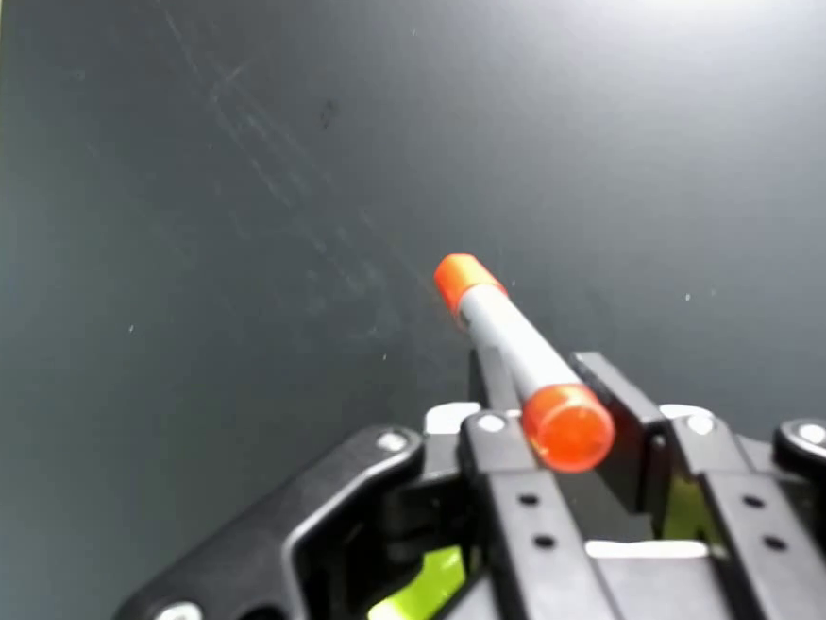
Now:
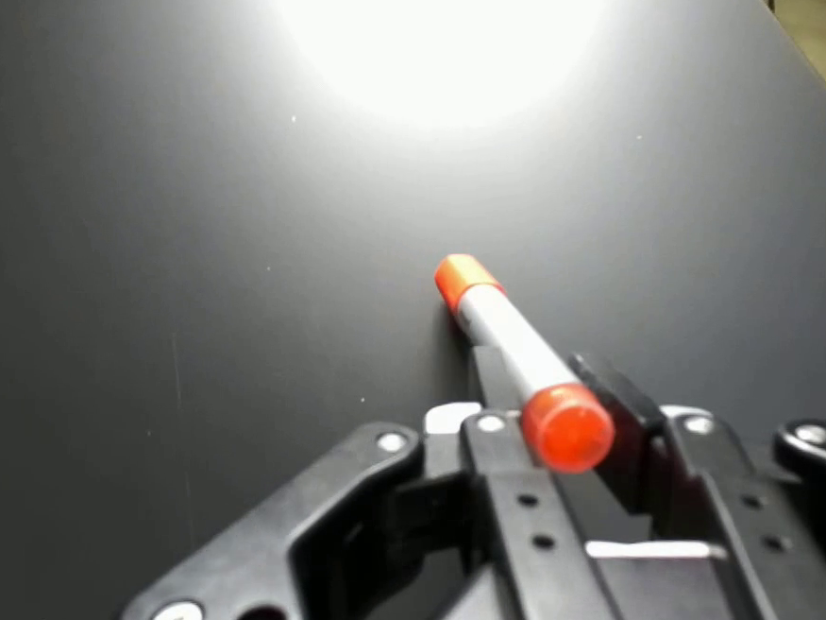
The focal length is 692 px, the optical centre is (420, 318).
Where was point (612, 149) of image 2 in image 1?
out of view
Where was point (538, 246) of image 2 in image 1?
out of view
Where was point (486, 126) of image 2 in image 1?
out of view
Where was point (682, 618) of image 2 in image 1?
on the gripper
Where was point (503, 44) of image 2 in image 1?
out of view
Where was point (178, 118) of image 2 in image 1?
out of view
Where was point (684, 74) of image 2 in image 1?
out of view
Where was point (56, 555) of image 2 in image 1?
[417, 3]
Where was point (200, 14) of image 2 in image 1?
out of view
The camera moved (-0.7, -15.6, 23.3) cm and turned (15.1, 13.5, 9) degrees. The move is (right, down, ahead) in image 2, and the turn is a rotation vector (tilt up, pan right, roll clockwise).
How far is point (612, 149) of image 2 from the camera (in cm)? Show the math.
Same point in image 1: out of view, so can't triangulate
Depth ≈ 29.4 cm
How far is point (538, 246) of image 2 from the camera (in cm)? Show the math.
Same point in image 1: out of view, so can't triangulate
Depth ≈ 27.9 cm
